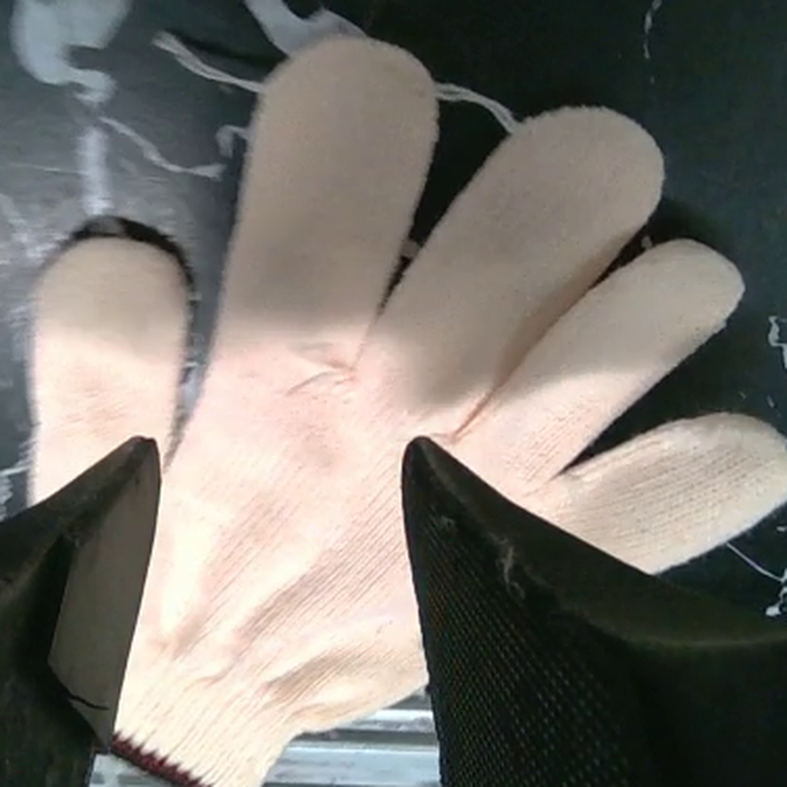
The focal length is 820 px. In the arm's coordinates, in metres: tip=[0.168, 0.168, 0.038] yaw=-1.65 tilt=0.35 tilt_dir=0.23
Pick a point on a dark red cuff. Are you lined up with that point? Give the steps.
Dark red cuff: pixel (178, 775)
Spot straight below the gripper: (295, 390)
Offset right in the picture: about -0.033 m
Offset up in the picture: about -0.133 m
Picture right, in the arm's axes = (cos(yaw), sin(yaw)) = (cos(-1.65), sin(-1.65)) = (-0.079, -0.997)
Picture up, in the arm's axes = (-sin(yaw), cos(yaw)) = (0.997, -0.079)
Move = offset right * picture right + offset up * picture up = -0.033 * (-0.079, -0.997) + (-0.133) * (0.997, -0.079) = (-0.130, 0.043) m
New position = tip + move = (0.168, 0.168) + (-0.130, 0.043) = (0.038, 0.211) m
Length of the move = sqrt((-0.130)^2 + 0.043^2) = 0.137 m
Lined up (within 0.02 m)? 0.137 >= 0.02, so no
